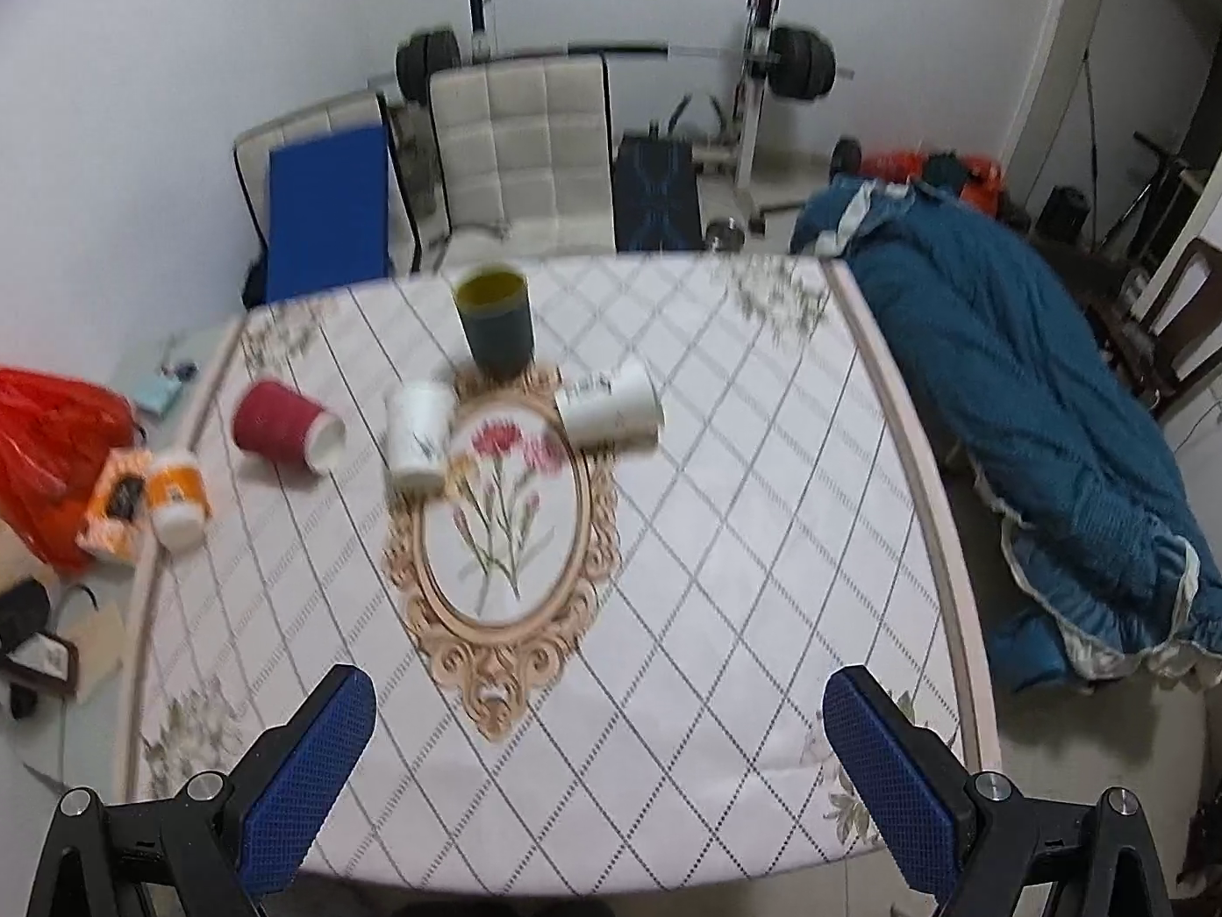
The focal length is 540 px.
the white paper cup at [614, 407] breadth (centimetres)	10
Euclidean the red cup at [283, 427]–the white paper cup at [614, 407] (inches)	13
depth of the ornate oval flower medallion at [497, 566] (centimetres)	49
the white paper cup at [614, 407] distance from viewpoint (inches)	19
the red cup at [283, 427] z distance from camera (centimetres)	48
